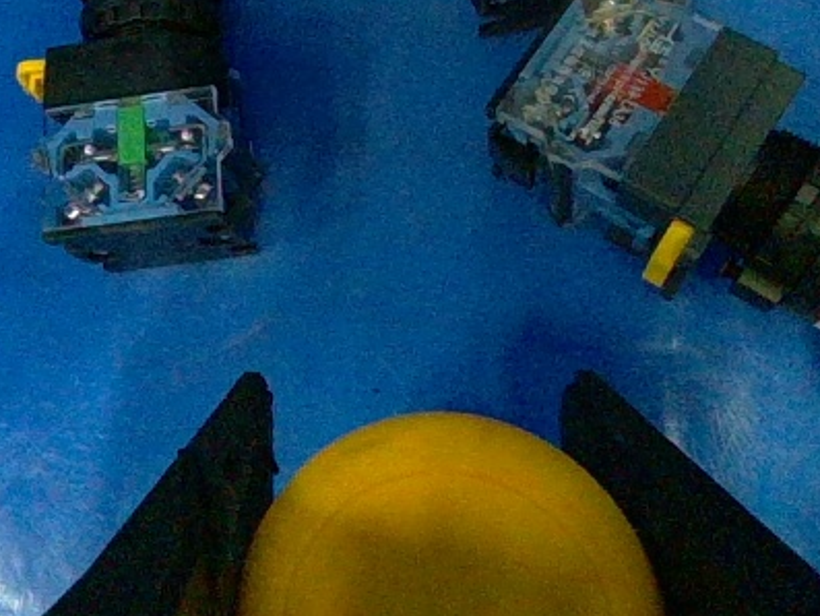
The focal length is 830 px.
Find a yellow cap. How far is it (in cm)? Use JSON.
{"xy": [443, 559], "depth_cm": 7.2}
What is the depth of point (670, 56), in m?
0.131
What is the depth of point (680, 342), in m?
0.145
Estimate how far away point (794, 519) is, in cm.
13.2
